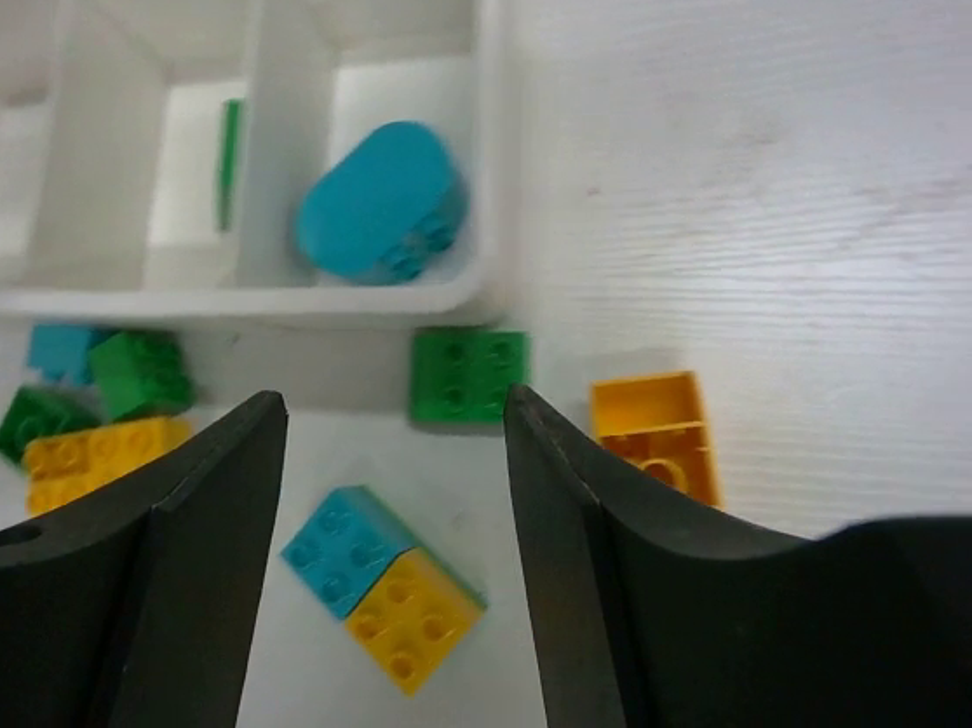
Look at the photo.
1. what sideways direction should the orange-yellow brick at (652, 434) move in to be centred in the image horizontally?
Left
2. Toward the lone green block at (469, 375): must the orange-yellow brick at (652, 434) shift left or right in the frame?
Left
3. Pretend the robot grabs the orange-yellow brick at (652, 434) and brings it to the cyan cube at (67, 350). Does the gripper carry it left or right in the frame?
Left
